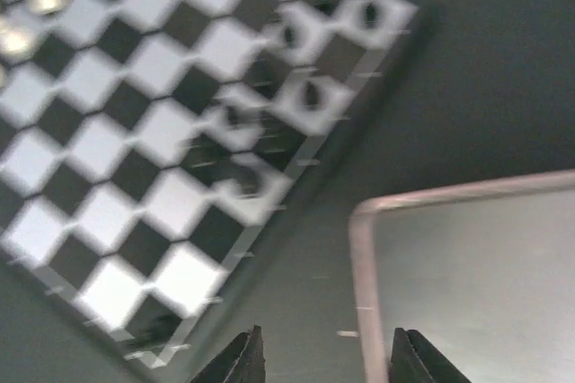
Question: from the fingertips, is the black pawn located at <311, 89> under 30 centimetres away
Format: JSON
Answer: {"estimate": true}

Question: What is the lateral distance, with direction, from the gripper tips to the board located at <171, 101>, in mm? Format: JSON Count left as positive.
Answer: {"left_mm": 95}

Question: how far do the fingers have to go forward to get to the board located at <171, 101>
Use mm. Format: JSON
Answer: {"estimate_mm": 172}

